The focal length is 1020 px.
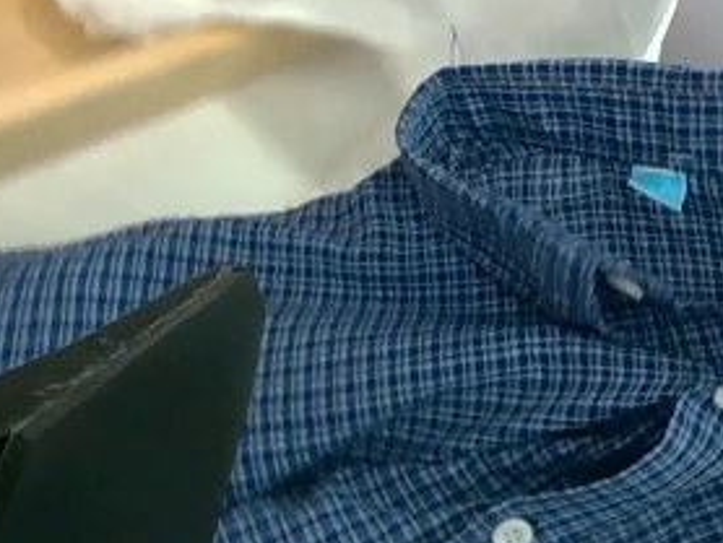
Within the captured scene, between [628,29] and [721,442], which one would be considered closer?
[721,442]

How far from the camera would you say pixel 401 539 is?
33.6 centimetres

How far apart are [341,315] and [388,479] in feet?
0.182

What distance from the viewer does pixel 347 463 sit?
0.340 m

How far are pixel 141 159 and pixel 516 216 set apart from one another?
0.890ft

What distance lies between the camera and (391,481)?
1.113ft

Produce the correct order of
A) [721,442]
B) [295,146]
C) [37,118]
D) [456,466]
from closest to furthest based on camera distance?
[721,442], [456,466], [37,118], [295,146]

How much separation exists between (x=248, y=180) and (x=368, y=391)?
0.256m

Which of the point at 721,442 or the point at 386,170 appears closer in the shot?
the point at 721,442

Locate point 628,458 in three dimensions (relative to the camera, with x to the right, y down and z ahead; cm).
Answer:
(8.4, 5.9, 31.7)

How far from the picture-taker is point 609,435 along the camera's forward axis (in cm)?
31.9

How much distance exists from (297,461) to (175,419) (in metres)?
0.214

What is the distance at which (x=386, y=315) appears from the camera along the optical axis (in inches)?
13.67

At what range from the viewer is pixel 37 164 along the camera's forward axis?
50.2 cm

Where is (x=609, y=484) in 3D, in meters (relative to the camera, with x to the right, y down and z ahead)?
(0.076, 0.065, 0.310)

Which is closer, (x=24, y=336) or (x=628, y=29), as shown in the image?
(x=24, y=336)

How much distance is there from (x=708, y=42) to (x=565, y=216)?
1.982 ft

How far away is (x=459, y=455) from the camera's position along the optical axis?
0.336 meters

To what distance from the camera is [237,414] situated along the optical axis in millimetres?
151

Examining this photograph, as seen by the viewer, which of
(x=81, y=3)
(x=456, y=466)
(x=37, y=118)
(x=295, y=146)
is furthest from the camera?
(x=295, y=146)

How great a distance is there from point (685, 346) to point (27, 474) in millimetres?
251

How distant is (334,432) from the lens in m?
0.333

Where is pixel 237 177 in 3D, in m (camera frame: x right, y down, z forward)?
(-0.064, -0.051, 0.560)
